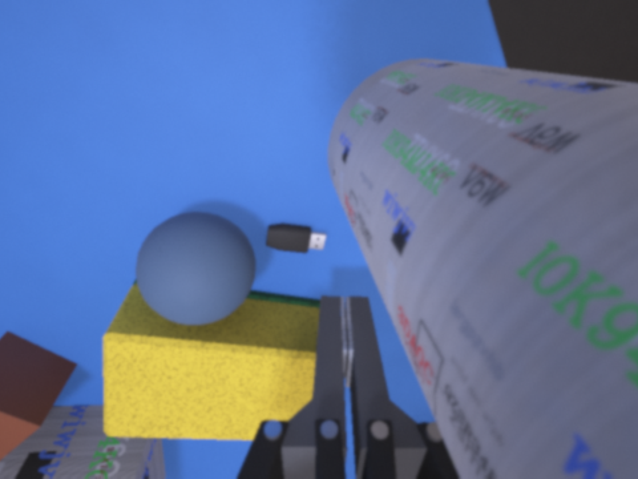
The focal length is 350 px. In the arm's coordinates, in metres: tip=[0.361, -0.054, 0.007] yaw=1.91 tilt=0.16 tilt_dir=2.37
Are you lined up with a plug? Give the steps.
Plug: at (294, 238)
Going straight down, the gripper lands at: (332, 275)
Gap right in the picture ≈ -0.019 m
Gap up in the picture ≈ 0.026 m
Picture right, in the arm's axes = (cos(yaw), sin(yaw)) = (cos(1.91), sin(1.91)) = (-0.333, 0.943)
Picture up, in the arm's axes = (-sin(yaw), cos(yaw)) = (-0.943, -0.333)
Move = gap right · picture right + gap up · picture up = -0.019 · (-0.333, 0.943) + 0.026 · (-0.943, -0.333) = (-0.018, -0.027) m
Target = tip + move = (0.361, -0.054) + (-0.018, -0.027) = (0.343, -0.081) m
Distance to move = √((-0.018)² + (-0.027)²) = 0.032 m
Lined up (within 0.02 m)? 0.032 ≥ 0.02, so no
